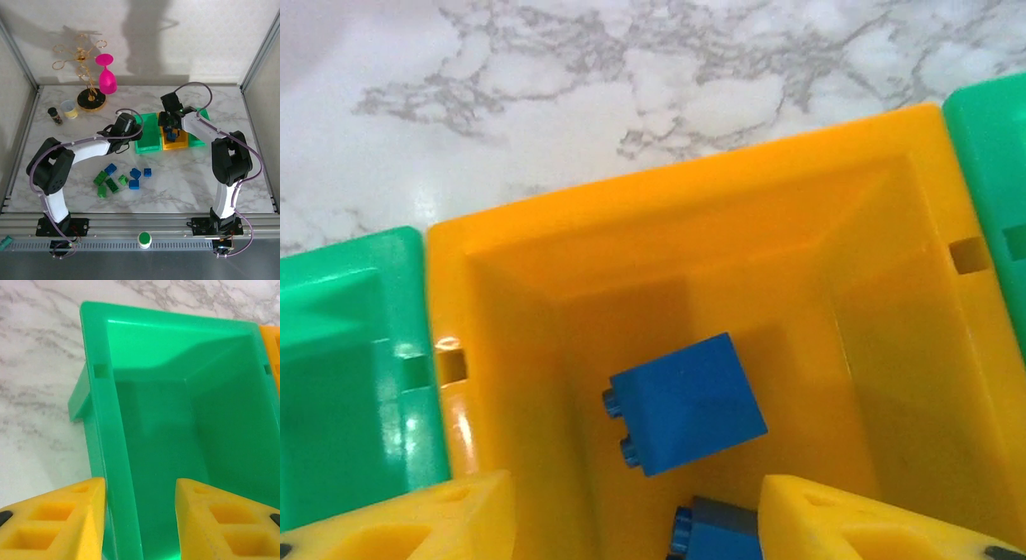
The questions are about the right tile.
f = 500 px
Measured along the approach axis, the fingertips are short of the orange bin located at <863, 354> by 3 in.
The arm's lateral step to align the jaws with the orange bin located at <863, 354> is 3 in to the right.
